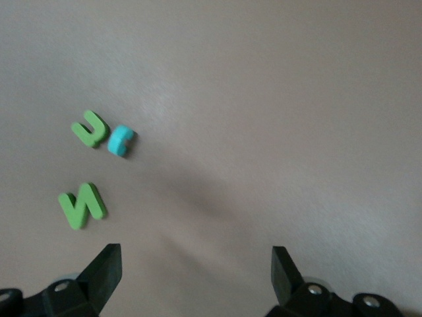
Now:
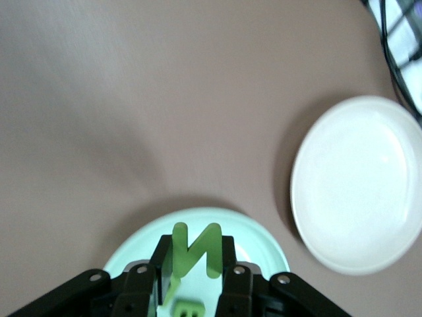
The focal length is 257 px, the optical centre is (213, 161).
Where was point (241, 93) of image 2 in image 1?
[381, 180]
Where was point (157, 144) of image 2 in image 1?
[305, 268]
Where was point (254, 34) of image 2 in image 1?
[378, 106]
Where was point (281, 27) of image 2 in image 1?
[408, 82]
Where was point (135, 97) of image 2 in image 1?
[268, 227]
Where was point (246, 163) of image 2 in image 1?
[413, 258]
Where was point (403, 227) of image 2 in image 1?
out of view
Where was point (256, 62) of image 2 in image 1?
[390, 137]
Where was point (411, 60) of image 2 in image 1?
out of view
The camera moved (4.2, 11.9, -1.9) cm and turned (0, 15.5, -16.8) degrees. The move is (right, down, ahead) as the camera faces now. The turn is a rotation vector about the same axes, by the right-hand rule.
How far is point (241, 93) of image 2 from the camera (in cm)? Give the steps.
Same point in image 1: (381, 180)
Lens distortion: small
Corrected for the turn = (381, 180) rotated by (0, -15.5, 16.8) degrees = (285, 211)
Shift in y = 211 - 93 = 118 px
Pixels from centre = 211 - 161 = 50 px
Depth = (focal length · move down - pixels from centre · move ahead) / shift = (257 · 11.9 - 50 · (-1.9)) / 118 = (3058.3 - (-95)) / 118 = 3153.3 / 118 = 26.7 cm
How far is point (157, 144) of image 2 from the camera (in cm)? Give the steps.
Same point in image 1: (305, 268)
Lens distortion: small
Corrected for the turn = (305, 268) rotated by (0, -15.5, 16.8) degrees = (200, 275)
Shift in y = 275 - 144 = 131 px
Pixels from centre = 275 - 161 = 114 px
Depth = (focal length · move down - pixels from centre · move ahead) / shift = (257 · 11.9 - 114 · (-1.9)) / 131 = (3058.3 - (-216.6)) / 131 = 3274.9 / 131 = 25.0 cm
